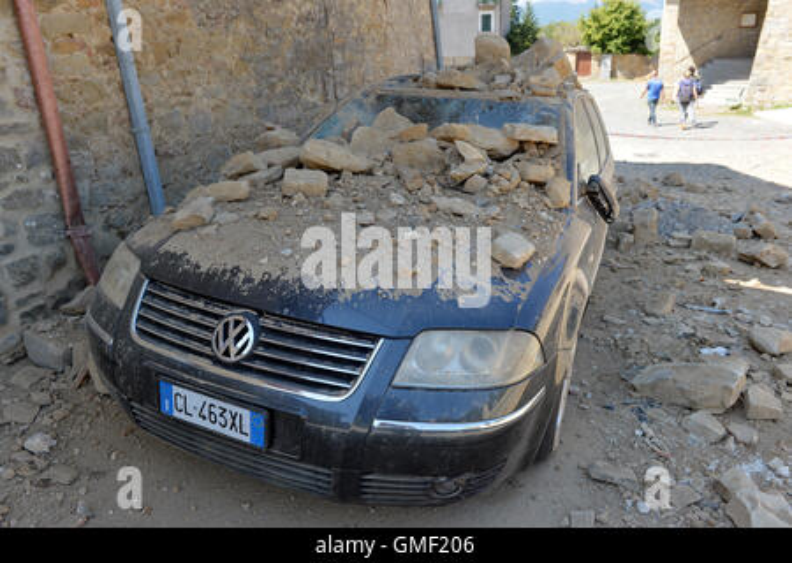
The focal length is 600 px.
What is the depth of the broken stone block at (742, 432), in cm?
287.2
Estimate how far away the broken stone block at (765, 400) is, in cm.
298.8
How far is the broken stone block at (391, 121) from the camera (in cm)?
366.4
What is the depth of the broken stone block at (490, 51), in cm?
450.0
